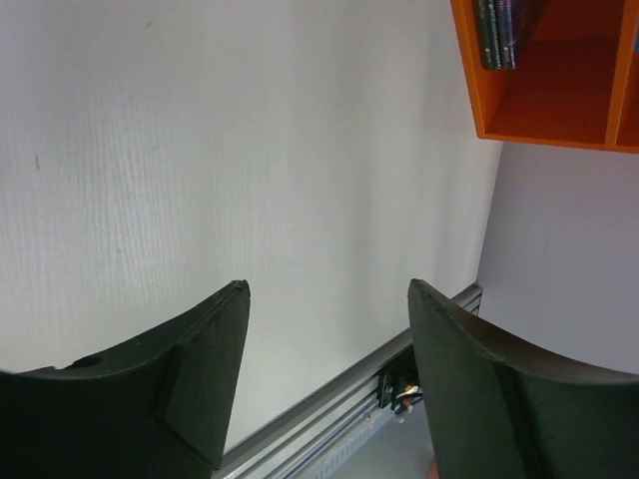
**Question:** What distance separates the surface at (x=442, y=413) from the camera (centimeters)? Round it. Digits only.
**Answer:** 10

**Question:** The surface at (x=330, y=275) and the surface at (x=442, y=413): distance (centimeters)? Round it. Digits only.
**Answer:** 32

**Question:** I wonder if the surface at (x=515, y=190) is further away from the camera than the surface at (x=60, y=292).
**Answer:** Yep.

**Question:** For the log: distance between the surface at (x=254, y=204) and the surface at (x=515, y=190) (centimeters)? Round it. Digits only.
**Answer:** 64

**Question:** Range to the surface at (x=623, y=122) (centimeters)? Round it. Digits only.
**Answer:** 52

